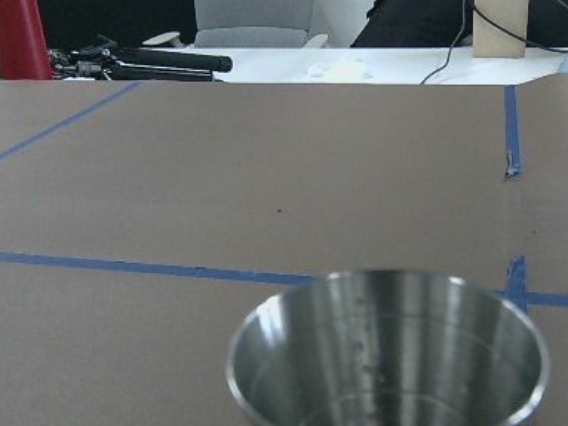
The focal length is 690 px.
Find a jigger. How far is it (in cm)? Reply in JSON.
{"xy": [386, 388], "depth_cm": 12.8}
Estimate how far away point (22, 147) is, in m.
0.58
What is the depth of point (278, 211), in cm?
43.9
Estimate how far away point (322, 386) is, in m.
0.13
